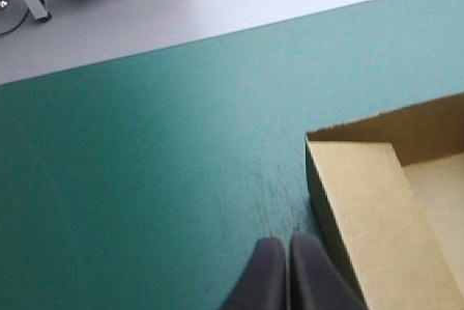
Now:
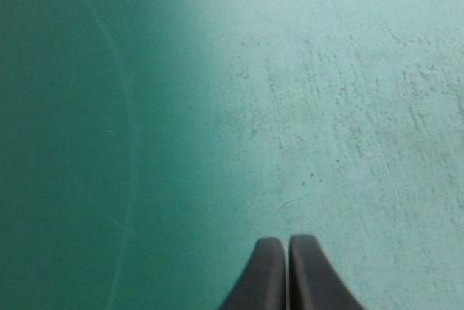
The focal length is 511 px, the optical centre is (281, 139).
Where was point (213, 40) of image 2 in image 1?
[163, 183]
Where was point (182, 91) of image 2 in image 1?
[133, 249]
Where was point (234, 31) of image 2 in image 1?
[184, 170]
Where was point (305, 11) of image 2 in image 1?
[254, 140]
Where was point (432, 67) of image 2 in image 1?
hidden
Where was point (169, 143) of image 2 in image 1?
out of view
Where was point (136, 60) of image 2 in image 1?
[85, 215]
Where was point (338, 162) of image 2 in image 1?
out of view
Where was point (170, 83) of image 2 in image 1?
[120, 240]
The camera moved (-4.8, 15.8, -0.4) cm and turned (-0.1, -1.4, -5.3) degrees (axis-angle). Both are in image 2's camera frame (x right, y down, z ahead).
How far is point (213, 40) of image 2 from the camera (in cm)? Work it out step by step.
Same point in image 1: (163, 183)
Lens distortion: small
Without the rotation = (163, 183) rotated by (0.1, 1.4, 5.3) degrees = (173, 171)
Shift in y = 171 - 40 = 131 px
Pixels from centre = 171 - 139 = 32 px
Depth = (focal length * move down - pixels from centre * move ahead) / shift = (511 * 15.8 - 32 * (-0.4)) / 131 = (8073.8 - (-12.8)) / 131 = 8086.6 / 131 = 61.7 cm
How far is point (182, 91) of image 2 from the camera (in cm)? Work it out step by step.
Same point in image 1: (133, 249)
Lens distortion: small
Without the rotation = (133, 249) rotated by (0.1, 1.4, 5.3) degrees = (137, 234)
Shift in y = 234 - 91 = 143 px
Pixels from centre = 234 - 139 = 95 px
Depth = (focal length * move down - pixels from centre * move ahead) / shift = (511 * 15.8 - 95 * (-0.4)) / 143 = (8073.8 - (-38)) / 143 = 8111.8 / 143 = 56.7 cm
